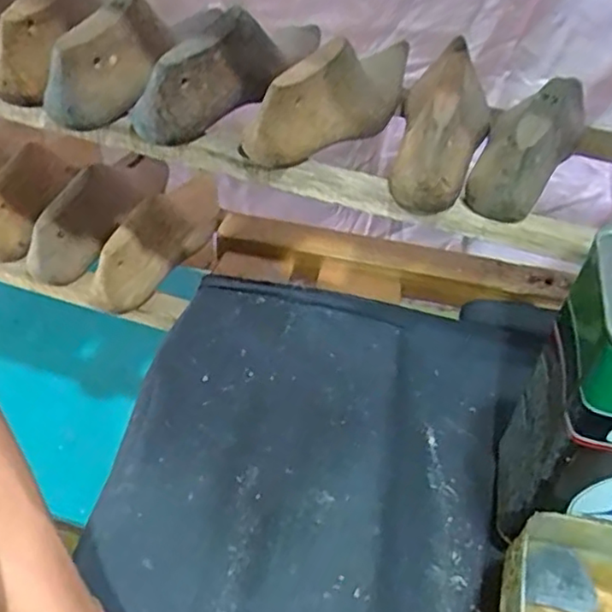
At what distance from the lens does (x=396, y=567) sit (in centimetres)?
50.2

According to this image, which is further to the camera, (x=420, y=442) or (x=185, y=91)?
(x=420, y=442)

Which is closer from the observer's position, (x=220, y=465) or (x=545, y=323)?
(x=220, y=465)

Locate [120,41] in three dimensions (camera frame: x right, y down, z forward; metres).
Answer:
(-0.145, -0.206, 0.510)

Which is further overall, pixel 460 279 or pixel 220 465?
pixel 460 279

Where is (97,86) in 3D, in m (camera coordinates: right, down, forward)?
(-0.163, -0.171, 0.510)

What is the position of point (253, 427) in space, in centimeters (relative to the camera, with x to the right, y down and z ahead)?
(-4.5, 10.4, 56.1)

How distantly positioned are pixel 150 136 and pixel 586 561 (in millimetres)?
453

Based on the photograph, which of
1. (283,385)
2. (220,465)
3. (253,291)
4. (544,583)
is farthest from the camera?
(253,291)

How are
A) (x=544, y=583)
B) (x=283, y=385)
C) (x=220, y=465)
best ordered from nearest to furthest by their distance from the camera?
1. (x=544, y=583)
2. (x=220, y=465)
3. (x=283, y=385)

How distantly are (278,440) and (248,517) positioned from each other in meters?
0.07

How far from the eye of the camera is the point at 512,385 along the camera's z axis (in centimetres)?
63.2

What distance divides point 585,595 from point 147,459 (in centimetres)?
34.1

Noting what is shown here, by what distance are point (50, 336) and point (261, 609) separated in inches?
22.08

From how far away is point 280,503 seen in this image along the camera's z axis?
0.51 m

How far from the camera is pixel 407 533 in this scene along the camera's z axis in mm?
526

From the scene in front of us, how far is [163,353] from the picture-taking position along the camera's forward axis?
0.60 m

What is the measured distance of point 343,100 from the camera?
561 millimetres

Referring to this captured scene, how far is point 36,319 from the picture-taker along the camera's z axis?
888mm

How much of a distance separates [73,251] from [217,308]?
16.8 cm

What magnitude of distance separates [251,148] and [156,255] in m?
0.22

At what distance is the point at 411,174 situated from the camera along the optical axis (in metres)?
0.47

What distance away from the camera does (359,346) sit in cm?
63.7
